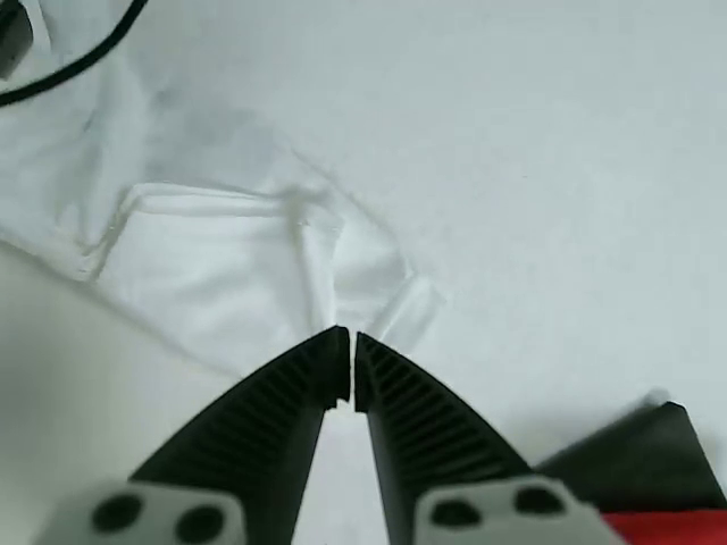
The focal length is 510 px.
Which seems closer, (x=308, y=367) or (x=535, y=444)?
(x=308, y=367)

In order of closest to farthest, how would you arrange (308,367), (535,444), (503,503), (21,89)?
(503,503) → (308,367) → (21,89) → (535,444)

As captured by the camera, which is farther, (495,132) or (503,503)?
(495,132)

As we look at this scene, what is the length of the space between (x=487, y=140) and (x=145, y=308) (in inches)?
8.14

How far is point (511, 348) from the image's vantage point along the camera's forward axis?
29.5 centimetres

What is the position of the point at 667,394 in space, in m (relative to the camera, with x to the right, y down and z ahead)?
(0.175, 0.073, 0.308)

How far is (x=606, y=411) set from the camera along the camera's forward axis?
30.3 centimetres

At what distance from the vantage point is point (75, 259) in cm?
26.3

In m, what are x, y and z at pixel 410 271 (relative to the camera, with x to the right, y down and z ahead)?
(0.020, -0.001, 0.286)

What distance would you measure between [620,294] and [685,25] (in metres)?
0.165

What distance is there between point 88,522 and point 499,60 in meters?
0.290

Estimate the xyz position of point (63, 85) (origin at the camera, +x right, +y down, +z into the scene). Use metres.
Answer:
(-0.158, -0.095, 0.260)

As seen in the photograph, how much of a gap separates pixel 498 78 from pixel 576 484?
0.232m

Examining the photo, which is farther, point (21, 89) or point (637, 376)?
point (637, 376)

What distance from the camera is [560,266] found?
298 millimetres

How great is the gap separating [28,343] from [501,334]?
0.822ft

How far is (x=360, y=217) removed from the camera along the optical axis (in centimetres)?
28.1

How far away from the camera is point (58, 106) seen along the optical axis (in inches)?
10.25

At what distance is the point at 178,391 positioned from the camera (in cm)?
27.1

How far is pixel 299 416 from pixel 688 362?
29.3 centimetres

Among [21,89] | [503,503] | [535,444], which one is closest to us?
[503,503]

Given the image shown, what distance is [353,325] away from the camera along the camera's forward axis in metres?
0.283

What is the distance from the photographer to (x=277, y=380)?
0.370 feet
